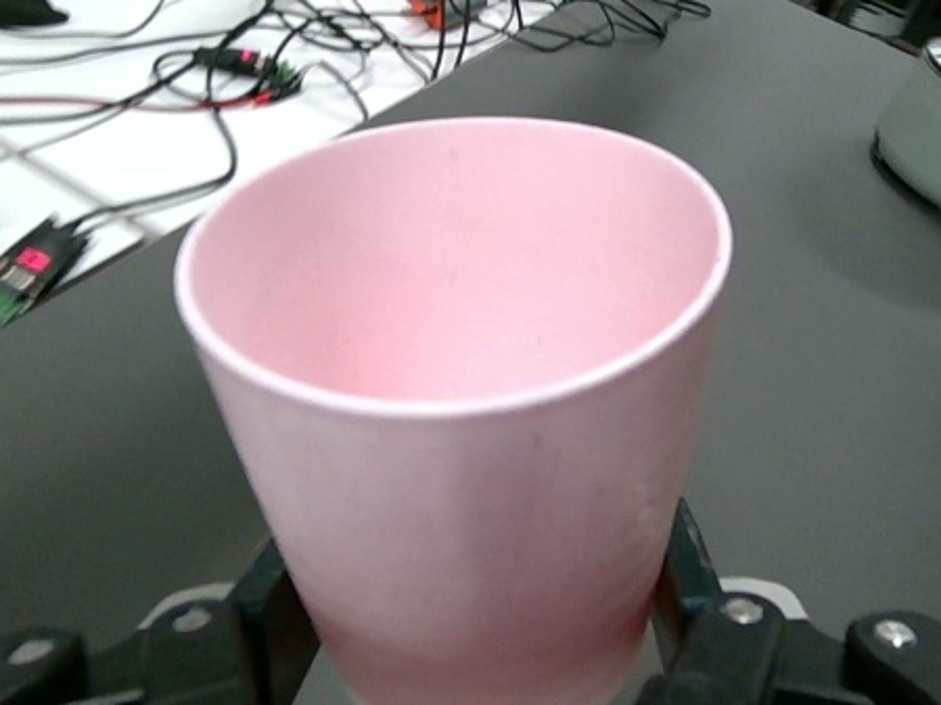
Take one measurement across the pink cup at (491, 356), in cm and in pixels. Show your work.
Physical size ≈ 9.7 cm
Edges: (397, 125), (623, 681)
Apparent size = √((623 - 397)² + (681 - 125)²) = 600 px
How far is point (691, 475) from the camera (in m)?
0.53
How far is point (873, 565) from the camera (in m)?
0.52
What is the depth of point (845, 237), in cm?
83.7
